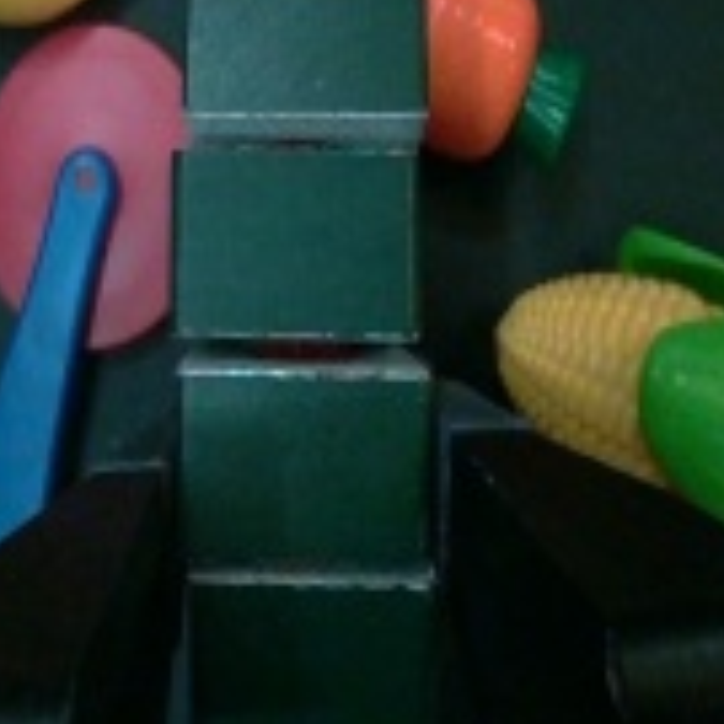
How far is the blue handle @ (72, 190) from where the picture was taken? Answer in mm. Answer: Estimated at 184 millimeters.
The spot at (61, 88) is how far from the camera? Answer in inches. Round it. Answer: Close to 8 inches.
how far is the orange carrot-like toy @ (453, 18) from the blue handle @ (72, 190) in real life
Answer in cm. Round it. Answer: I'd say 9 centimeters.
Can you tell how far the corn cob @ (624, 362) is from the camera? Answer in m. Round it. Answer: I'd estimate 0.17 meters.
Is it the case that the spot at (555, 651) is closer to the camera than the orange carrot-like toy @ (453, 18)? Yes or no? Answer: yes
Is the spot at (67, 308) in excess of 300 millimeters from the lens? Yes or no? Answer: no
